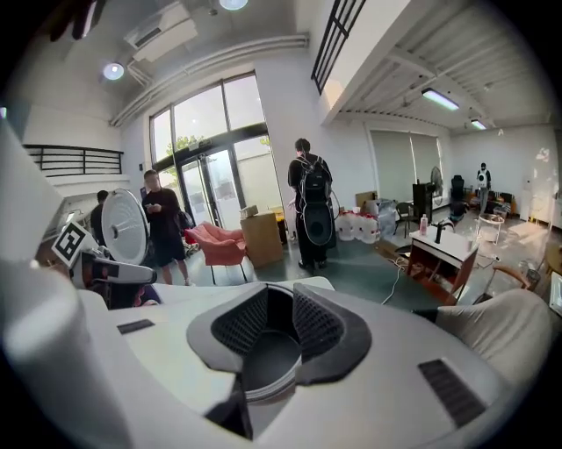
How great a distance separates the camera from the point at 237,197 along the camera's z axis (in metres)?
3.12

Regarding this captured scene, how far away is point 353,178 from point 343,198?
518 mm

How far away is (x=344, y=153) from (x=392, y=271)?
2.48m

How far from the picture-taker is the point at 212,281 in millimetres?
1753

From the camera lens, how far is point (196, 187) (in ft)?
9.99

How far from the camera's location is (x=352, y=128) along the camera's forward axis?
8.099 feet

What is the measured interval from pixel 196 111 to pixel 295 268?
14.590ft

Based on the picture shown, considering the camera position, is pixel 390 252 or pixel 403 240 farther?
pixel 403 240

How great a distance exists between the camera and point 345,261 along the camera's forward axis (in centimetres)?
171.6

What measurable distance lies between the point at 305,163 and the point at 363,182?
2.10m

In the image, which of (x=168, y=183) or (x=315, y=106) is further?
(x=168, y=183)

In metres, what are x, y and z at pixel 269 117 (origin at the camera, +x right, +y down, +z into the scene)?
(-0.268, -2.242, 2.475)

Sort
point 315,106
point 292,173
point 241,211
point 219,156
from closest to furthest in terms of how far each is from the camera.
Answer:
1. point 292,173
2. point 241,211
3. point 315,106
4. point 219,156

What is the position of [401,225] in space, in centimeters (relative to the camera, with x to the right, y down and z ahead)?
(292.1, 15.3, 257.8)

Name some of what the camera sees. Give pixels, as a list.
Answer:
- pot (268,364)

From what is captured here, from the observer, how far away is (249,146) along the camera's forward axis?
287.7cm

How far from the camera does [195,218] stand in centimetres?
323.5

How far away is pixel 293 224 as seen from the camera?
294.8cm
